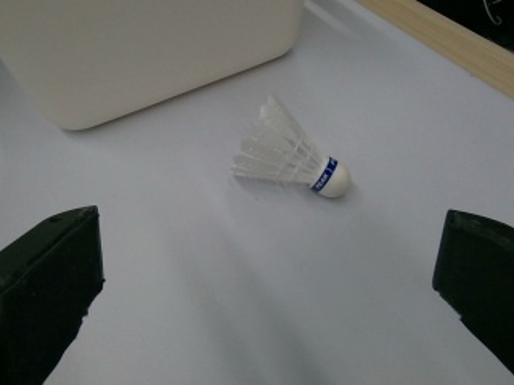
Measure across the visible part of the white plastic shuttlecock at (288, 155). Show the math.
True size ≈ 7.2 cm
Endpoints: (253, 135), (345, 187)
Size in pixels = √((345 - 253)² + (187 - 135)²) = 106 px
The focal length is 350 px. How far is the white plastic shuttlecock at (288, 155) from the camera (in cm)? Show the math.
Depth = focal length · true size / size in pixels = 350 · 7.2 / 106 = 23.8 cm
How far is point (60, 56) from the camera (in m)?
0.23
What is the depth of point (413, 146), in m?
0.27
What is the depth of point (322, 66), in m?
0.33
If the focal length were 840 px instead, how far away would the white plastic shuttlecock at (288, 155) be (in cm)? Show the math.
Depth = focal length · true size / size in pixels = 840 · 7.2 / 106 = 57.1 cm
